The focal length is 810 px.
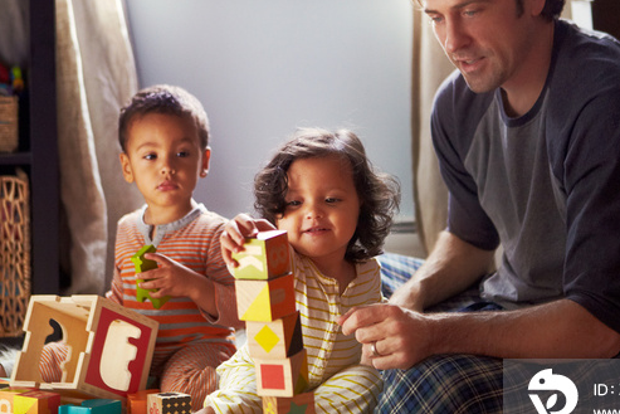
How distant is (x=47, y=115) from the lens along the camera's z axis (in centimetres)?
194

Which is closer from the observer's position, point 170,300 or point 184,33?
point 170,300

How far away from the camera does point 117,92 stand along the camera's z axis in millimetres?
2230

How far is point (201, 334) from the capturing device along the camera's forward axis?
1633 millimetres

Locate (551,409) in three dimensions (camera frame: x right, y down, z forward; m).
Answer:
(0.36, 0.30, 1.22)

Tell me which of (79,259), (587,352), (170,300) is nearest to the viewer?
(587,352)

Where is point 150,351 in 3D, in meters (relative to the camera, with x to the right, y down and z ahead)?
(-0.30, 0.27, 1.51)

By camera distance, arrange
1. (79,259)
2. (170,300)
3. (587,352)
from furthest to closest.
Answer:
(79,259) → (170,300) → (587,352)

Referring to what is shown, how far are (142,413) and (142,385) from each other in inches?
4.5

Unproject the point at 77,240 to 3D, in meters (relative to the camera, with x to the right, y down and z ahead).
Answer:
(-0.61, 0.09, 2.14)

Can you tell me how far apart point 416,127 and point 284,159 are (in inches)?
47.7

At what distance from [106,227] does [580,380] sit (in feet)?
4.44

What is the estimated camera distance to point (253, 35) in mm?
2401

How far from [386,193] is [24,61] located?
129cm

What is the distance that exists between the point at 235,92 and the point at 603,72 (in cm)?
134

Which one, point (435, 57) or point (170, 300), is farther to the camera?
point (435, 57)

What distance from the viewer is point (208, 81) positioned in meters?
2.38

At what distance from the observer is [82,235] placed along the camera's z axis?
84.3 inches

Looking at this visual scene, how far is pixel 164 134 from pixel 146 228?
0.67 feet

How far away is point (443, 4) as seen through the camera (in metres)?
1.35

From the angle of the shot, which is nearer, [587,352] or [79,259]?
[587,352]

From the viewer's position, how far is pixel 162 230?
1.68m

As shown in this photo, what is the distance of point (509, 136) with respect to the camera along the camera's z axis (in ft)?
4.61
